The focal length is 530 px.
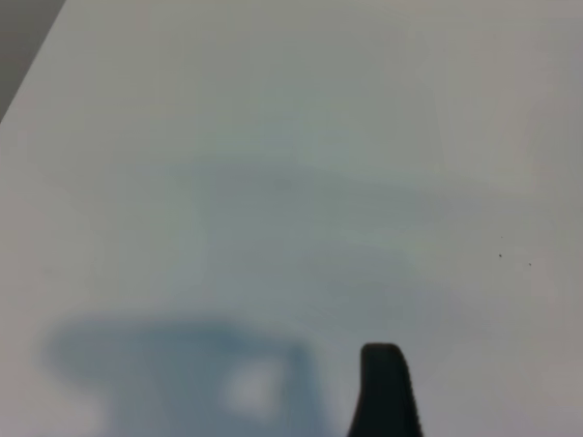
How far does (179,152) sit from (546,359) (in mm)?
205

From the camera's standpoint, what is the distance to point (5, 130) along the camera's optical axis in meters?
0.296

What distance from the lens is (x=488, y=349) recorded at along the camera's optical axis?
0.240m

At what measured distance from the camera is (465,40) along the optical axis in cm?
34.2

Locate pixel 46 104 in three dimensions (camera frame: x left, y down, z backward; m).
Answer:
(0.140, -0.065, -0.305)

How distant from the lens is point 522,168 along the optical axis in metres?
0.293

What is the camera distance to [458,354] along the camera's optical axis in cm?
23.8

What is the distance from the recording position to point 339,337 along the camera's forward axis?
0.790 feet

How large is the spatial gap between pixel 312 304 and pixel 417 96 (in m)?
0.147

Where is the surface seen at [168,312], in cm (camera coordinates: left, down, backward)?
(5.6, 4.2, -24.5)

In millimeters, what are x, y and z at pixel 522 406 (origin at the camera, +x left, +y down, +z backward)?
(-96, 78, -229)

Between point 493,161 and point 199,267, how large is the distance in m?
0.169

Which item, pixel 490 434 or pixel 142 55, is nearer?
pixel 490 434

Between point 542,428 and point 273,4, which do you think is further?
point 273,4

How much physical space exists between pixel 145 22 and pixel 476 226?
0.782 feet

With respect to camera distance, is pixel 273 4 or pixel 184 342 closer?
pixel 184 342

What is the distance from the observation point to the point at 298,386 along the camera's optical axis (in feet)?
0.753

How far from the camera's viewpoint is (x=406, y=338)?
9.51 inches

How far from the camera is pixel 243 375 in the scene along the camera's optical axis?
0.231 metres

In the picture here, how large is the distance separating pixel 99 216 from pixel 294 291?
0.345 ft

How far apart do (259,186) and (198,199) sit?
0.106 feet
